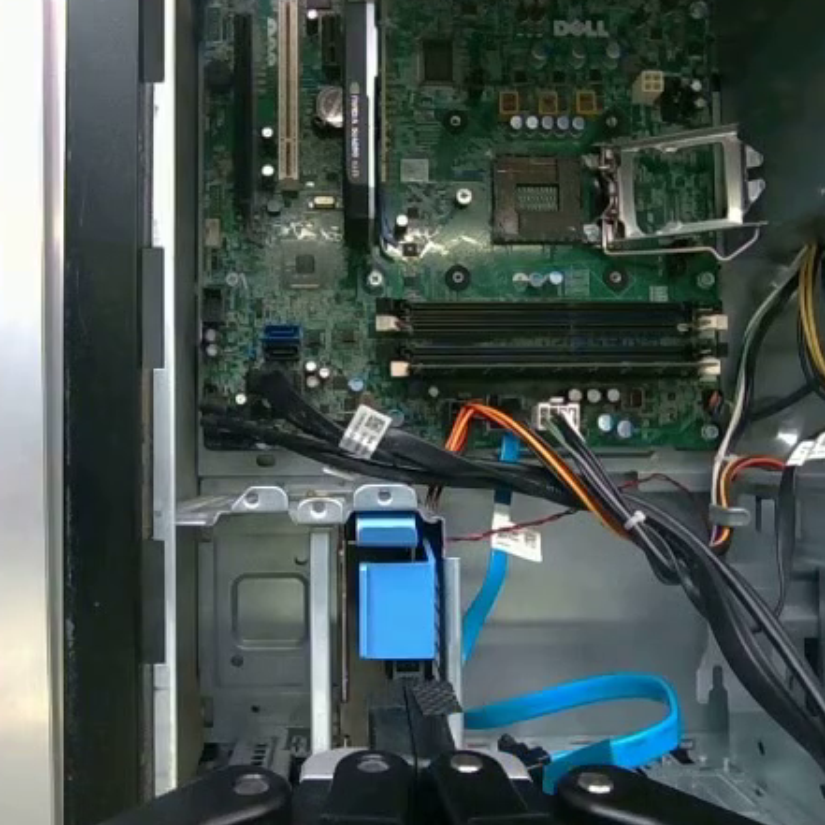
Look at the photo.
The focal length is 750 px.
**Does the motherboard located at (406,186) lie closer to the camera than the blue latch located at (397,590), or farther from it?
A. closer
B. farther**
B. farther

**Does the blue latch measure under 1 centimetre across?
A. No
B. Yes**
A. No

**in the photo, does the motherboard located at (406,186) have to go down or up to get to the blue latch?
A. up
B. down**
B. down

